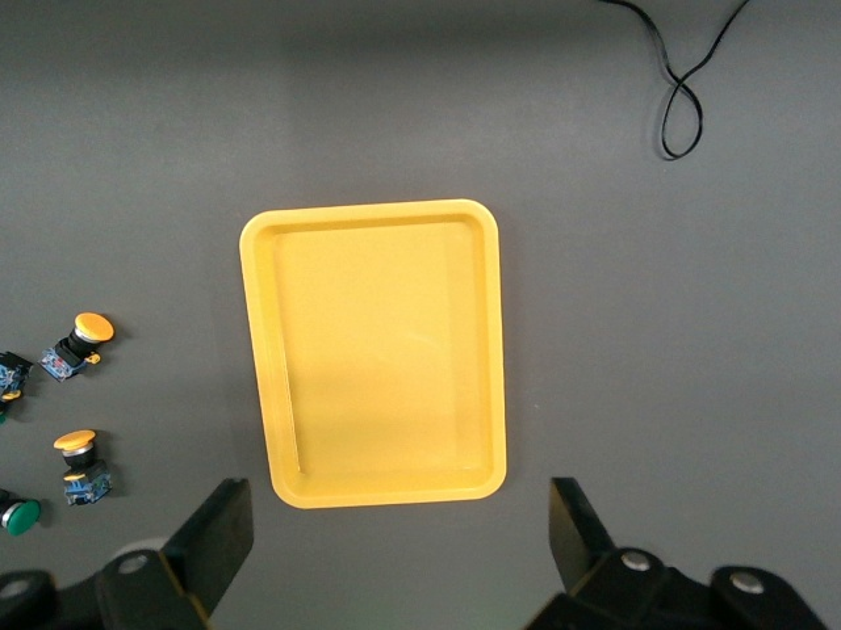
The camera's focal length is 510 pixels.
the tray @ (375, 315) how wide 26.2 cm
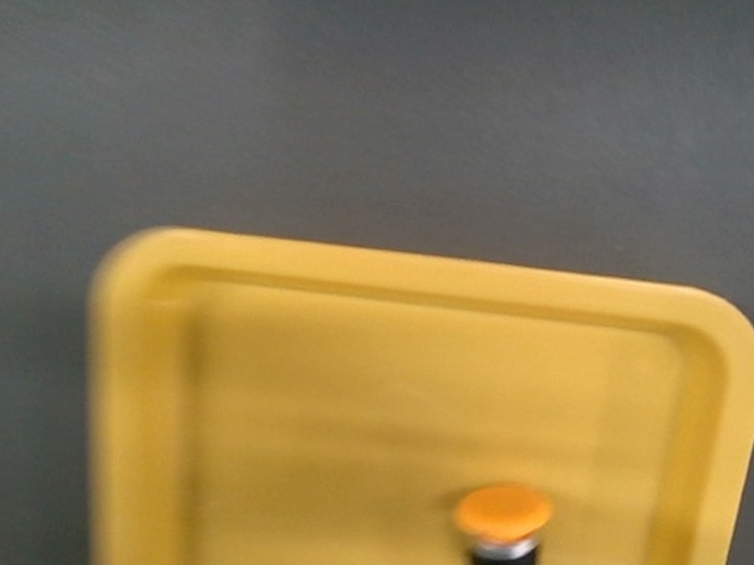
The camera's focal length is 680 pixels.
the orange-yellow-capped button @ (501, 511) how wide 3.9 cm
